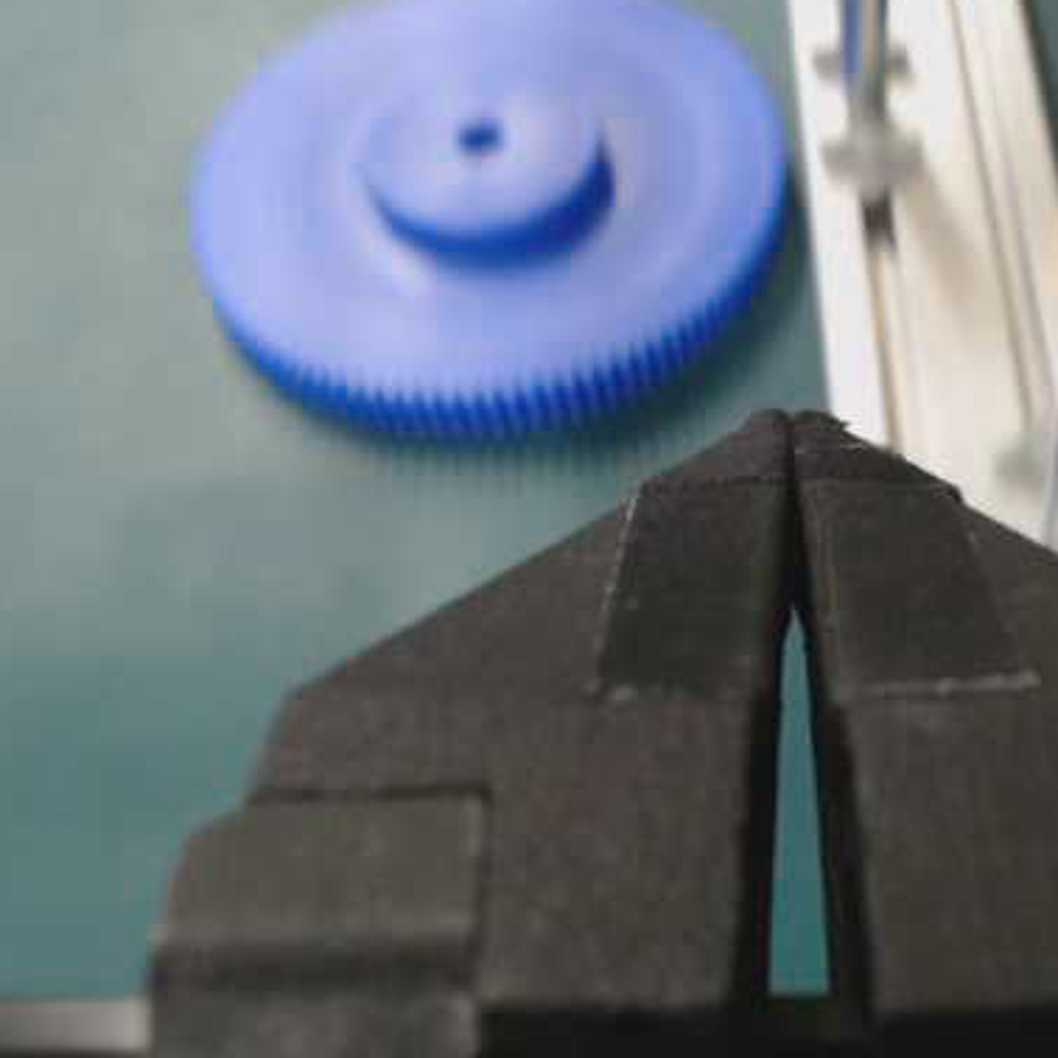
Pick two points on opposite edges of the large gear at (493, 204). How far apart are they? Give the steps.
Real span ≈ 14.2 cm
Opposite edges: (201, 274), (778, 137)
Apparent span = sqrt((778 - 201)^2 + (274 - 137)^2) = 593 px
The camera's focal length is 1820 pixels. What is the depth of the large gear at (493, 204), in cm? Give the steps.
Depth = focal length * real span / apparent span = 1820 * 14.2 / 593 = 43.6 cm
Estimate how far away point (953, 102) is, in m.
0.44
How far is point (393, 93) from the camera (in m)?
0.46
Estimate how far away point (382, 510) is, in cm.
40.4
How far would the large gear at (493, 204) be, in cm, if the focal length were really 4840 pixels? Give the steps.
Depth = focal length * real span / apparent span = 4840 * 14.2 / 593 = 115.9 cm
